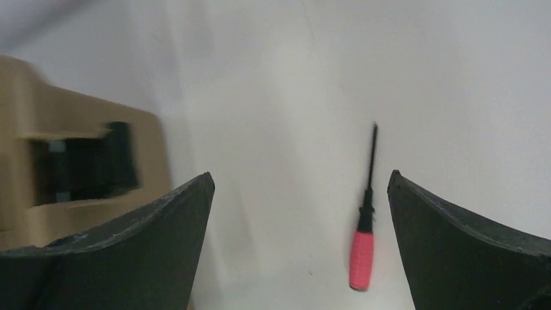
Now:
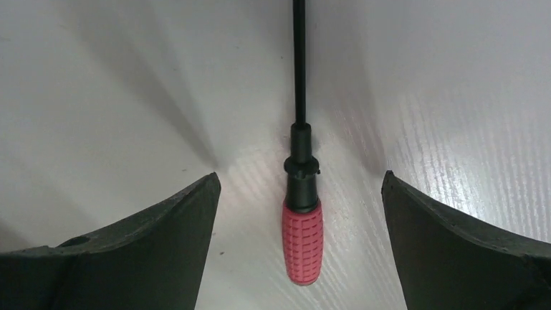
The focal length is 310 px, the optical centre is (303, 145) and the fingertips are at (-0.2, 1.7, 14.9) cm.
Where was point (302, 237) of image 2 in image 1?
[360, 251]
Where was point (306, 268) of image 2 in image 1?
[360, 275]
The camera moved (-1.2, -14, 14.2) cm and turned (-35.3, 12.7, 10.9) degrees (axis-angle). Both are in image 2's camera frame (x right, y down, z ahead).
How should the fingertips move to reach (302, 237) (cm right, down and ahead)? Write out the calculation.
Same point in image 1: (360, 251)
Lens distortion: small
With the camera's turn undone = (360, 251) rotated by (35.3, -12.7, -10.9) degrees = (289, 48)
Shift in y = 48 − 237 = -189 px
Pixels from centre = 48 − 145 = -97 px
Depth = (focal length × move down − pixels from centre × move ahead) / shift = (310 × (-14) − (-97) × 14.2) / (-189) = (-4340 − (-1377.4)) / (-189) = -2962.6 / (-189) = 15.7 cm
Right of the camera = (x − centre x) × depth / focal length = (302 − 303) × 15.7 / 310 = -0.1 cm
Down from the camera = (y − centre y) × depth / focal length = (237 − 145) × 15.7 / 310 = 4.7 cm
From the fingertips = (right, down, depth) − fingertips = (-0.1, 4.7, 15.7) − (-0.2, 1.7, 14.9) = (0.1, 3.0, 0.8) cm
Would closing now pinch that exact spot? no
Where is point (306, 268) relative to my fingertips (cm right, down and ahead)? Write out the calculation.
Same point in image 1: (360, 275)
Lens distortion: small
With the camera's turn undone = (360, 275) rotated by (35.3, -12.7, -10.9) degrees = (292, 70)
Shift in y = 70 − 268 = -198 px
Pixels from centre = 70 − 145 = -75 px
Depth = (focal length × move down − pixels from centre × move ahead) / shift = (310 × (-14) − (-75) × 14.2) / (-198) = (-4340 − (-1065)) / (-198) = -3275 / (-198) = 16.5 cm
Right of the camera = (x − centre x) × depth / focal length = (306 − 303) × 16.5 / 310 = 0.2 cm
Down from the camera = (y − centre y) × depth / focal length = (268 − 145) × 16.5 / 310 = 6.5 cm
From the fingertips = (right, down, depth) − fingertips = (0.2, 6.5, 16.5) − (-0.2, 1.7, 14.9) = (0.4, 4.8, 1.6) cm
Would closing now pinch that exact spot? no
